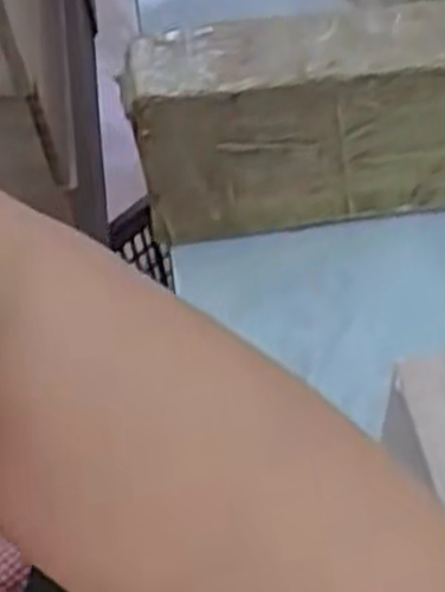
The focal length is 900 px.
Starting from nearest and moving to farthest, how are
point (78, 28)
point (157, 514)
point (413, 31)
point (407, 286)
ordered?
point (157, 514) → point (413, 31) → point (407, 286) → point (78, 28)

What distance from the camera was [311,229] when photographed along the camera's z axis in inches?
18.56

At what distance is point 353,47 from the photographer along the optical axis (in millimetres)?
408

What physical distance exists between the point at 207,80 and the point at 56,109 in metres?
0.326

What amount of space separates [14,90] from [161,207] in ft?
0.377

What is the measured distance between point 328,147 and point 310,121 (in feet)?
0.069

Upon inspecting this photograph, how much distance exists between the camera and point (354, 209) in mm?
466

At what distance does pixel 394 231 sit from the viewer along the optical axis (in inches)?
18.51

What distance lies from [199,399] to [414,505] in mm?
56

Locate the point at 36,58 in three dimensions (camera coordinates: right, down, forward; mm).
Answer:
(-120, -153, 604)

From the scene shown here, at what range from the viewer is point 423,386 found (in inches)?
12.74

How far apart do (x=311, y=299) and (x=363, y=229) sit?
4.9 cm

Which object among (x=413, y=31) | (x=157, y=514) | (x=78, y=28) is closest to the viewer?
(x=157, y=514)

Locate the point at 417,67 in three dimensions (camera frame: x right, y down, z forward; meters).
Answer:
(0.085, -0.099, 0.395)

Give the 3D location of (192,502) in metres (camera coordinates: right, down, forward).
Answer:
(-0.007, 0.047, 0.203)

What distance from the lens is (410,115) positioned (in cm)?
41.6

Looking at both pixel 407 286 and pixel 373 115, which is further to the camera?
pixel 407 286

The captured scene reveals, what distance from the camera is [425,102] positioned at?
410mm

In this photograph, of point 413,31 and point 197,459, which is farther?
point 413,31

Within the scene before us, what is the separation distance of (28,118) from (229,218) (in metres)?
0.145

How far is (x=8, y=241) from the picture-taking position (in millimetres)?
214

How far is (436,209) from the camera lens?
0.475m

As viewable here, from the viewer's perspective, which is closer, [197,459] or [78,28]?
[197,459]
